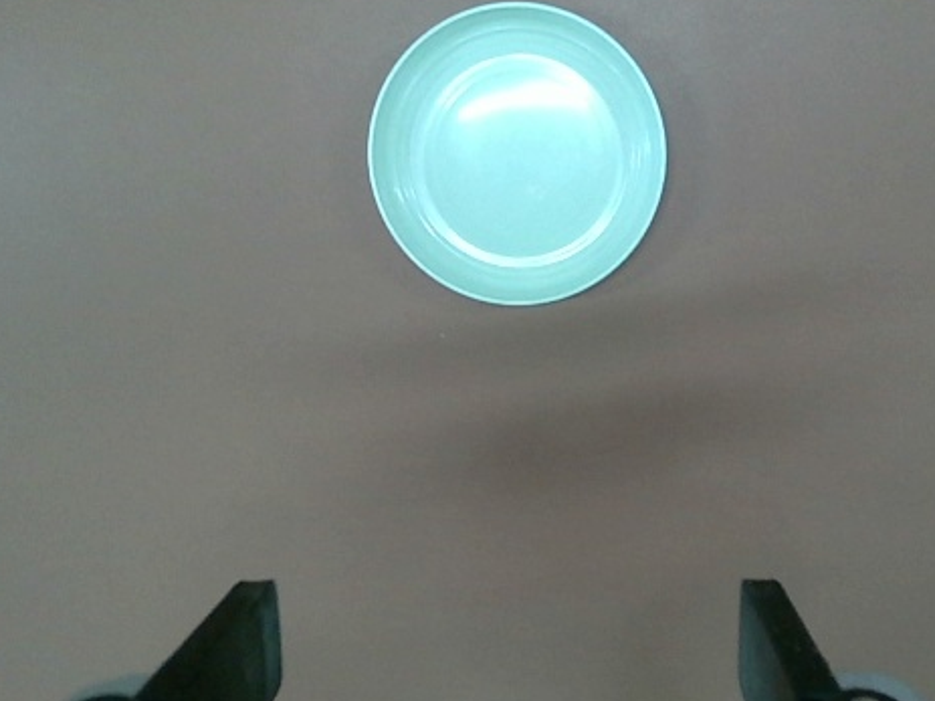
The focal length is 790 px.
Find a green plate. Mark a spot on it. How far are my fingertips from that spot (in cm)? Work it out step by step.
Where the fingertips would meet: pixel (512, 597), depth ~ 16.4 cm
Green plate: pixel (517, 152), depth ~ 53.5 cm
Ahead = object depth - fingertip depth = 53.5 - 16.4 = 37.1 cm
Right of the fingertips ~ -1.9 cm
Down from the fingertips ~ -16.4 cm
Total distance = sqrt(ahead**2 + right**2 + down**2) = sqrt(37.1**2 + (-1.9)**2 + (-16.4)**2) = 40.6 cm
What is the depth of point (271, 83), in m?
0.539
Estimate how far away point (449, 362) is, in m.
0.572
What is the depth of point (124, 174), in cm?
55.5
